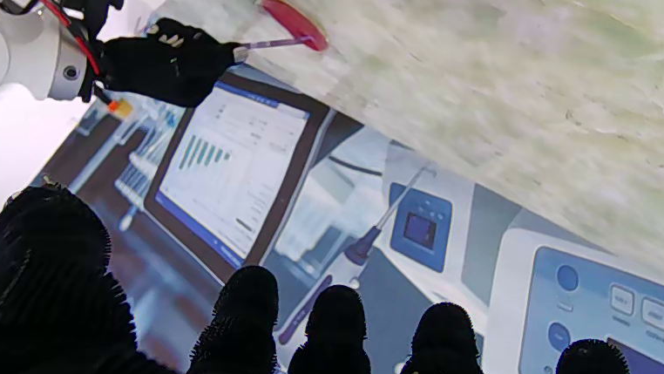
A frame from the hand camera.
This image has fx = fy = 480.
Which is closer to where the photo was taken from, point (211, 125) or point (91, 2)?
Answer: point (91, 2)
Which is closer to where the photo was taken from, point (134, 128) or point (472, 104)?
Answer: point (472, 104)
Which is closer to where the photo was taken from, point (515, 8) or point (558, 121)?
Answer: point (515, 8)
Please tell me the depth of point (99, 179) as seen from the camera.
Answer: ~110.4cm
